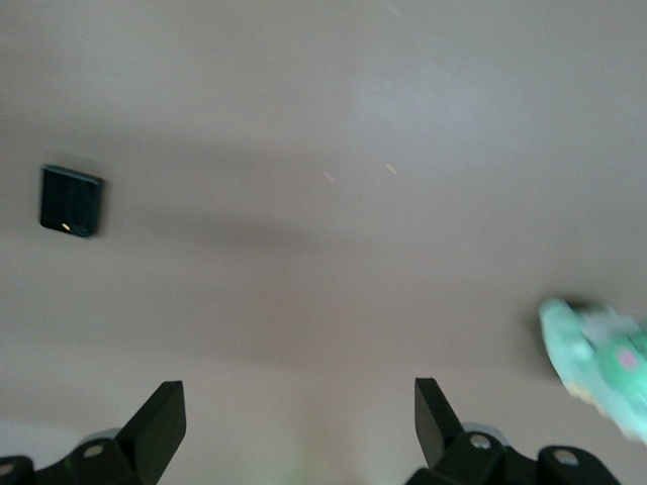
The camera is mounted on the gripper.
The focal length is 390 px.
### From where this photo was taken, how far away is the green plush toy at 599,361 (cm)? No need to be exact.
44 cm

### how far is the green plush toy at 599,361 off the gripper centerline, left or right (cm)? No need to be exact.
32 cm to the right

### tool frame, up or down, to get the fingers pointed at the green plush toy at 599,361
down

